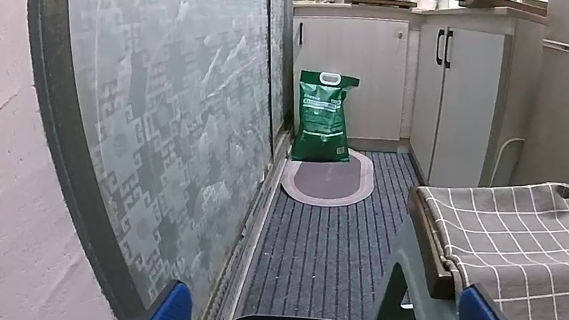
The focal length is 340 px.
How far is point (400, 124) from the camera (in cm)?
163.9
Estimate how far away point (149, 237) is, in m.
0.414
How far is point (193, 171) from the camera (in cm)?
55.8
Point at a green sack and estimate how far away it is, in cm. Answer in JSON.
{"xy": [320, 140], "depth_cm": 153.0}
